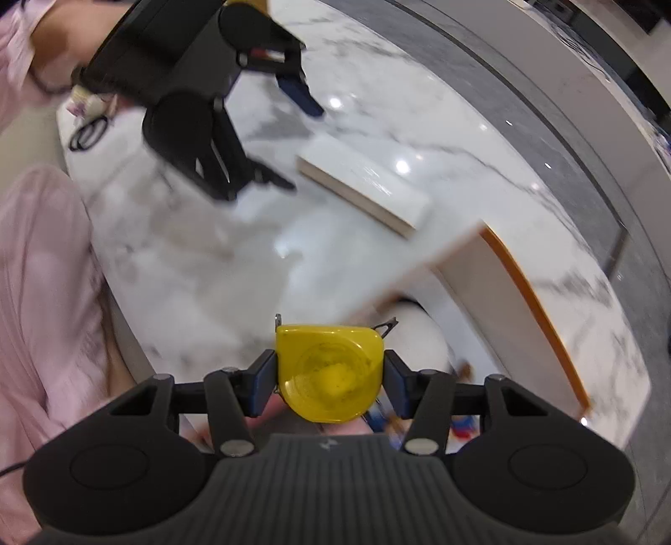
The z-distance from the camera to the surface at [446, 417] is 7 centimeters.
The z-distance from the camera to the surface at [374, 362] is 12 centimeters.
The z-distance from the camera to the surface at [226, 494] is 4 centimeters.
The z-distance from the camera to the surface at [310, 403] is 12 centimeters.
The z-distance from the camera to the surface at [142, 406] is 7 centimeters.
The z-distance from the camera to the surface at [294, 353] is 12 centimeters.
